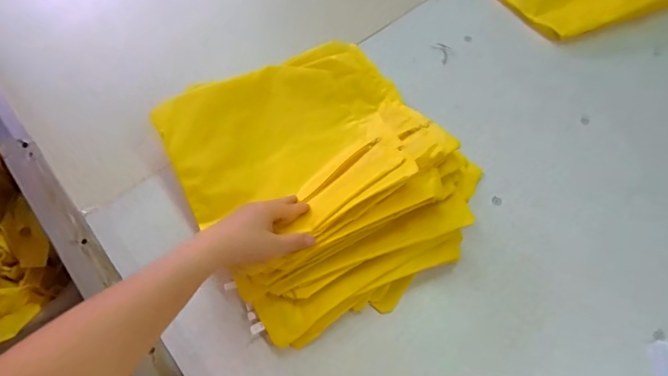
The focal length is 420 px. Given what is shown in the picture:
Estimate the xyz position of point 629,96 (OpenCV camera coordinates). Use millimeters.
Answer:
(477, -147, 680)

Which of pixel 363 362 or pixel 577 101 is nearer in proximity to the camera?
pixel 363 362

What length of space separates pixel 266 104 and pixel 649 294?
556 mm

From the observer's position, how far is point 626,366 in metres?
0.494

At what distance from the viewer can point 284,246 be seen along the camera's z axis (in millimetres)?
450

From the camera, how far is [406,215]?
0.519m

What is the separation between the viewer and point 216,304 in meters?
0.506

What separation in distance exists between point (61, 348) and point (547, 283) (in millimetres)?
519

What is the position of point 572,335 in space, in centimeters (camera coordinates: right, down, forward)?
(28.9, 17.9, 51.2)

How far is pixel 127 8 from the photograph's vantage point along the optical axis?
81.7cm

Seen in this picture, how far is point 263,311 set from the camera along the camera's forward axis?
504 millimetres

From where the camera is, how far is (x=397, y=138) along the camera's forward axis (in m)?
0.552

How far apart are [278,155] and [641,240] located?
19.45 inches

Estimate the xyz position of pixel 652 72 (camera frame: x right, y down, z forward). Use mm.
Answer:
(527, -192, 700)

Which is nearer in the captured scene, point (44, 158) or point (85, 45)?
point (44, 158)

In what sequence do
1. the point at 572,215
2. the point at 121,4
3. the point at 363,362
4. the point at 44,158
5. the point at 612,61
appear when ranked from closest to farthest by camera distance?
1. the point at 363,362
2. the point at 572,215
3. the point at 44,158
4. the point at 612,61
5. the point at 121,4

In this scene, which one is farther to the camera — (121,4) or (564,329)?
(121,4)

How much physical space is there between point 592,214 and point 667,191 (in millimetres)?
115

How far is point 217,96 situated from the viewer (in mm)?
595

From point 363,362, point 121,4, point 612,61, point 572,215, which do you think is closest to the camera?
point 363,362

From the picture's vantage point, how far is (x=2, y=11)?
0.782 m

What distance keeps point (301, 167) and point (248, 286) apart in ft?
0.598

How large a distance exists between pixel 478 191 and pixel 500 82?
0.204 m
